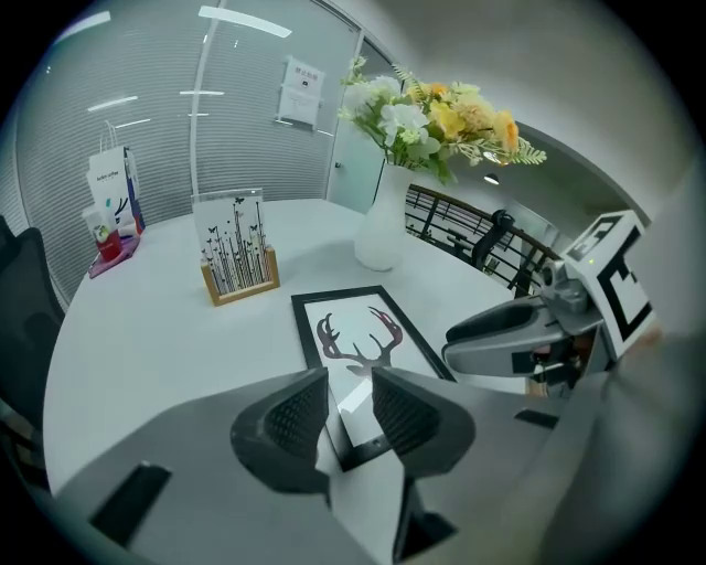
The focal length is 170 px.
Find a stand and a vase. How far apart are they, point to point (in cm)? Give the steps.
Stand: at (237, 259), depth ≈ 20.2 cm
Vase: at (383, 232), depth ≈ 29.6 cm
Difference across the image ≈ 22.4 cm
Depth difference = 29.6 - 20.2 = 9.4 cm
Straight-line distance = sqrt(difference across the image^2 + depth difference^2) = sqrt(22.4^2 + 9.4^2) = 24.3 cm
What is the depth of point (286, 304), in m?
0.228
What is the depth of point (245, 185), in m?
0.951
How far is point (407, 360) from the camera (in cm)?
18.3
